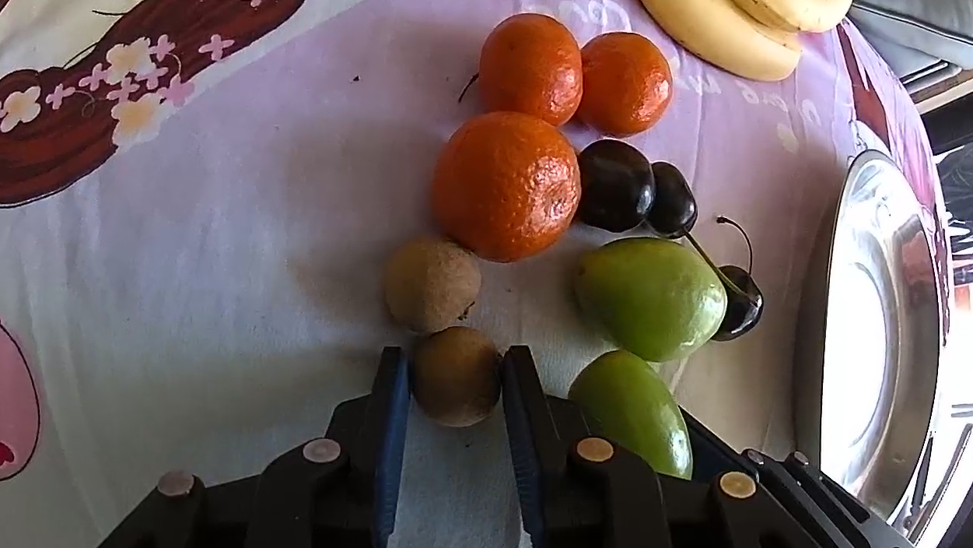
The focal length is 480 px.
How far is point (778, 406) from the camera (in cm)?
17.1
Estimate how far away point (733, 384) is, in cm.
16.4
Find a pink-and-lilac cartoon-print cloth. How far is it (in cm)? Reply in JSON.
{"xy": [152, 61], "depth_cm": 11.8}
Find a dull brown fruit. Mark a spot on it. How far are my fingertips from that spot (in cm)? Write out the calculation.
Where the fingertips would meet: at (450, 363), depth ≈ 13.1 cm
Dull brown fruit: at (454, 363), depth ≈ 11.5 cm
Ahead = object depth - fingertip depth = 11.5 - 13.1 = -1.6 cm
Right of the fingertips ≈ 0.1 cm
Down from the fingertips ≈ -0.4 cm
Distance = √(ahead² + right² + down²) = √((-1.6)² + 0.1² + (-0.4)²) = 1.7 cm
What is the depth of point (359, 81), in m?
0.138
